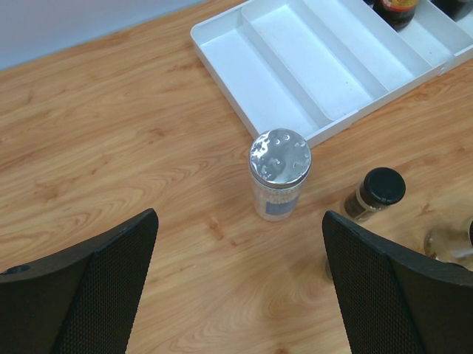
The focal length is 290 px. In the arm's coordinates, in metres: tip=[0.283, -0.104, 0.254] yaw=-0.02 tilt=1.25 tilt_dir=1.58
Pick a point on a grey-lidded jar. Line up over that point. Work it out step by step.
Grey-lidded jar: at (279, 153)
Spot straight below the gripper: (256, 266)
Error right in the image ≈ 0.028 m
Error up in the image ≈ 0.085 m
Image right, in the arm's axes = (cos(yaw), sin(yaw)) = (cos(-0.02), sin(-0.02)) = (1.000, -0.020)
Image up, in the arm's axes = (-sin(yaw), cos(yaw)) = (0.020, 1.000)
Move = error right * image right + error up * image up = 0.028 * (1.000, -0.020) + 0.085 * (0.020, 1.000) = (0.030, 0.084) m
New position = tip + move = (0.283, -0.104) + (0.030, 0.084) = (0.313, -0.020) m
Length of the move = sqrt(0.030^2 + 0.084^2) = 0.089 m
Lined up before moving (within 0.02 m)? 0.089 >= 0.02, so no
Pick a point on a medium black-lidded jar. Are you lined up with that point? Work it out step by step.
Medium black-lidded jar: at (381, 189)
Spot straight below the gripper: (256, 266)
Error right in the image ≈ 0.132 m
Error up in the image ≈ 0.063 m
Image right, in the arm's axes = (cos(yaw), sin(yaw)) = (cos(-0.02), sin(-0.02)) = (1.000, -0.020)
Image up, in the arm's axes = (-sin(yaw), cos(yaw)) = (0.020, 1.000)
Move = error right * image right + error up * image up = 0.132 * (1.000, -0.020) + 0.063 * (0.020, 1.000) = (0.133, 0.060) m
New position = tip + move = (0.283, -0.104) + (0.133, 0.060) = (0.416, -0.044) m
Length of the move = sqrt(0.133^2 + 0.060^2) = 0.146 m
Lined up (within 0.02 m)? 0.146 >= 0.02, so no
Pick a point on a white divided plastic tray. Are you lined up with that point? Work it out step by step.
White divided plastic tray: at (306, 66)
Spot straight below the gripper: (256, 266)
Error right in the image ≈ 0.088 m
Error up in the image ≈ 0.312 m
Image right, in the arm's axes = (cos(yaw), sin(yaw)) = (cos(-0.02), sin(-0.02)) = (1.000, -0.020)
Image up, in the arm's axes = (-sin(yaw), cos(yaw)) = (0.020, 1.000)
Move = error right * image right + error up * image up = 0.088 * (1.000, -0.020) + 0.312 * (0.020, 1.000) = (0.094, 0.310) m
New position = tip + move = (0.283, -0.104) + (0.094, 0.310) = (0.377, 0.206) m
Length of the move = sqrt(0.094^2 + 0.310^2) = 0.324 m
Lined up (within 0.02 m)? 0.324 >= 0.02, so no
